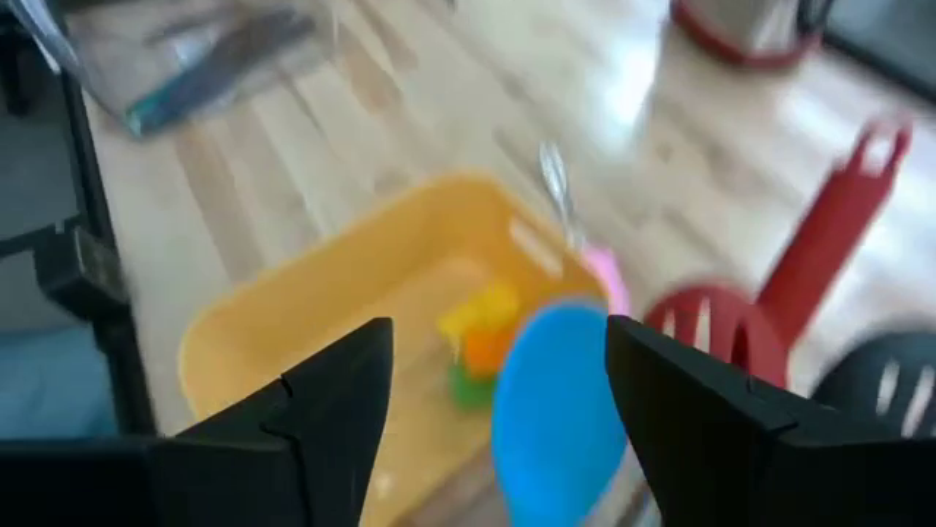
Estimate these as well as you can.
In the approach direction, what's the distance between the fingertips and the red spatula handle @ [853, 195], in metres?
~0.081m
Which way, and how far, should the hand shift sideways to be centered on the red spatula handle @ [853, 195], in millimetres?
right: 136mm
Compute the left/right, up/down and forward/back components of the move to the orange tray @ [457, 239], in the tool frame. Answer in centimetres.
left: 1.8cm, down: 5.0cm and forward: 23.5cm
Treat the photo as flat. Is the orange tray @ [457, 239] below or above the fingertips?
above
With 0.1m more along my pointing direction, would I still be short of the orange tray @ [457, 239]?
yes
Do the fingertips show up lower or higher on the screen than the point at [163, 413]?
higher
